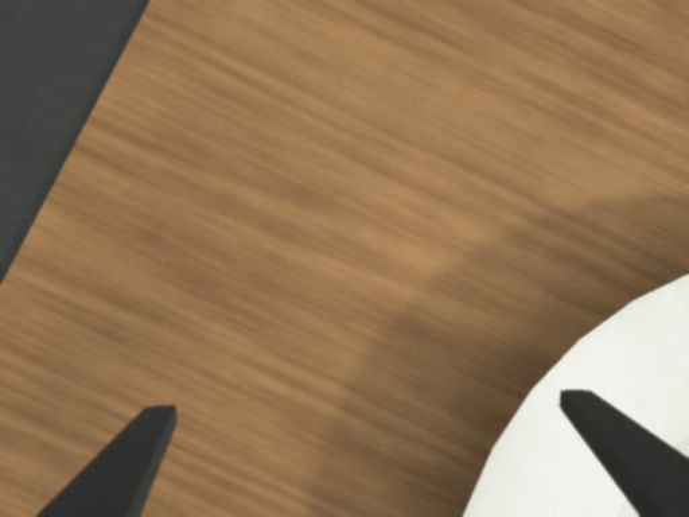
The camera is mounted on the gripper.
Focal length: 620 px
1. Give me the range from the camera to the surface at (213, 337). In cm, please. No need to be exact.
20 cm from the camera.
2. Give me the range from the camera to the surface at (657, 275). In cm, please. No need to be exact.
21 cm from the camera.
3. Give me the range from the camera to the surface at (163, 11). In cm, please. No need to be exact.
20 cm from the camera.
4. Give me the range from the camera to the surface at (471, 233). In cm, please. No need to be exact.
20 cm from the camera.
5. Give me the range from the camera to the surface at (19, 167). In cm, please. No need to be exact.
20 cm from the camera.
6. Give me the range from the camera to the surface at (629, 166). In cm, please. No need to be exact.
21 cm from the camera.
